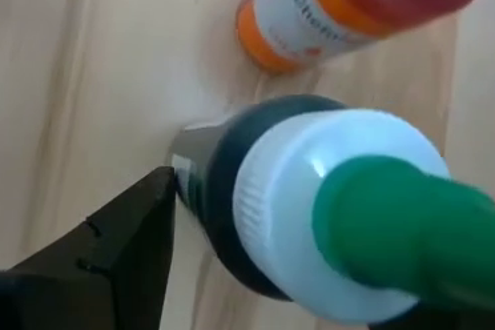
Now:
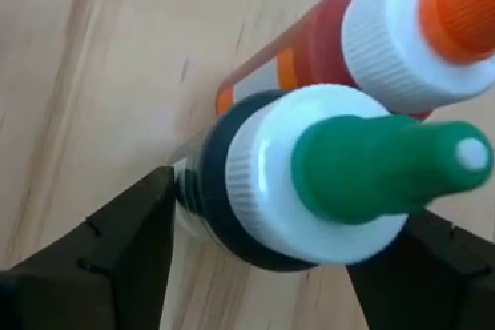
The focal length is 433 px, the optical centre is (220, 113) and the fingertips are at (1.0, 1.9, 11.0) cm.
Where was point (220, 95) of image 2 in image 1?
[240, 11]
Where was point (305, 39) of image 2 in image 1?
out of view
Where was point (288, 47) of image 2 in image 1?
out of view
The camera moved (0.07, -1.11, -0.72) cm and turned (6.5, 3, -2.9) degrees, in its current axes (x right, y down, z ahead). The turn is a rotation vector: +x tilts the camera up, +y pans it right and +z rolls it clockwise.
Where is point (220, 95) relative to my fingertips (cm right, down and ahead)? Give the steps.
In image 1: (240, 11)
Lens distortion: small
Without the rotation = (240, 11) rotated by (-6.5, -3, 2.9) degrees = (221, 62)
Parallax in y = 62 - 95 = -33 px
Pixels from centre = 62 - 113 = -51 px
Depth = (focal length · move down - pixels from centre · move ahead) / parallax = (433 · (-1.11) - (-51) · (-0.72)) / (-33) = (-480.63 - 36.72) / (-33) = -517.35 / (-33) = 15.7 cm
Right of the camera = (x - centre x) · depth / focal length = (220 - 220) · 15.7 / 433 = 0.0 cm
Down from the camera = (y - centre y) · depth / focal length = (95 - 113) · 15.7 / 433 = -0.7 cm
Offset = (right, down, depth) - fingertips = (0.0, -0.7, 15.7) - (1.0, 1.9, 11.0) = (-1.0, -2.6, 4.7) cm
Would the fingertips close on that exact spot? no
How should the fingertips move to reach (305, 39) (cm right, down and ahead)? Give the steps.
In image 1: out of view, so can't triangulate
Estimated depth ≈ 9.3 cm
Right of the camera = (x - centre x) · depth / focal length = (305 - 220) · 9.3 / 433 = 1.8 cm
Down from the camera = (y - centre y) · depth / focal length = (39 - 113) · 9.3 / 433 = -1.6 cm
Offset = (right, down, depth) - fingertips = (1.8, -1.6, 9.3) - (1.0, 1.9, 11.0) = (0.8, -3.5, -1.7) cm
Would the fingertips close on that exact spot? no
